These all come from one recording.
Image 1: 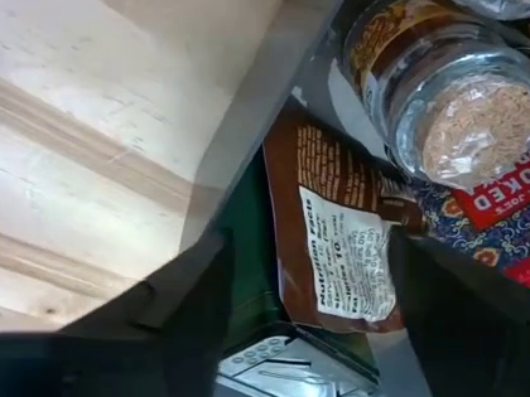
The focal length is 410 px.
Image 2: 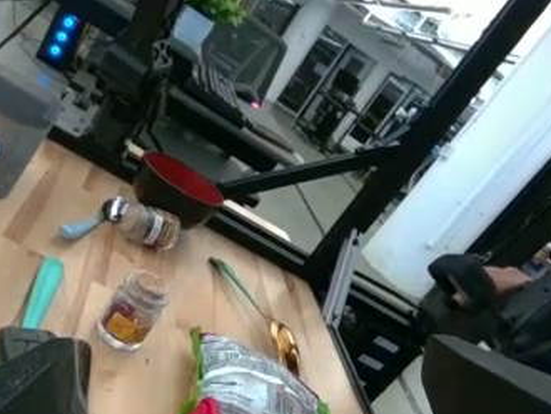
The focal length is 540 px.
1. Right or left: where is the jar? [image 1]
right
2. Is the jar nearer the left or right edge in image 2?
left
